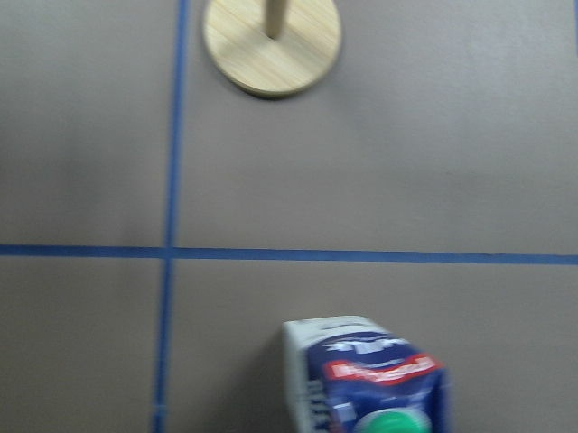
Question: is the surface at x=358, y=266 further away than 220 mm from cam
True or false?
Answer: true

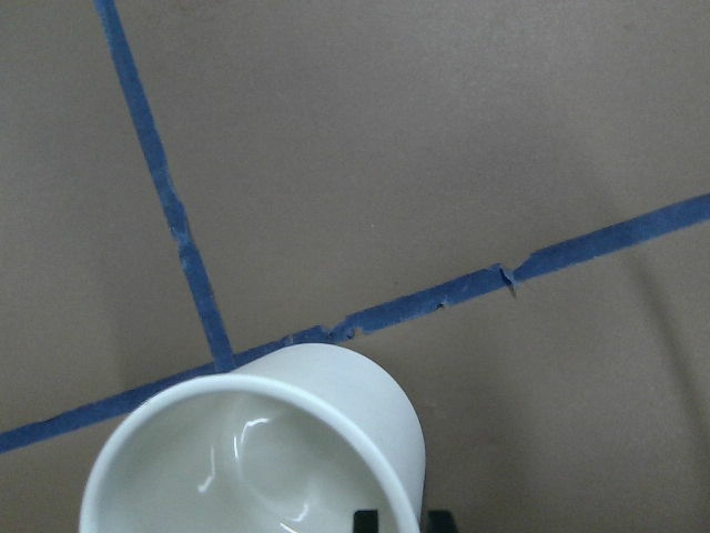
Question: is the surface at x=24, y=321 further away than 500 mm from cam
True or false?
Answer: false

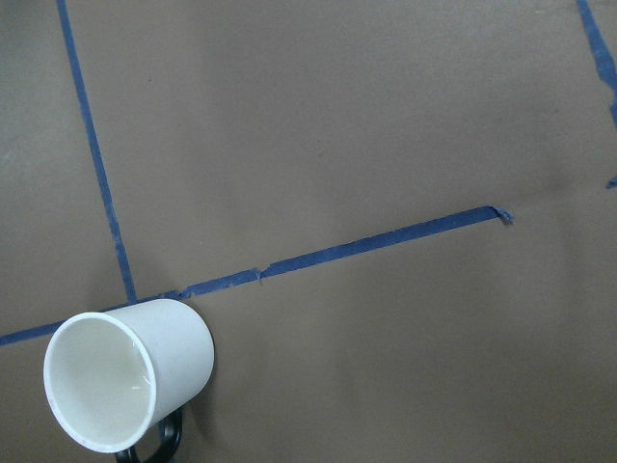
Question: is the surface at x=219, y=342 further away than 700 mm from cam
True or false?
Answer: false

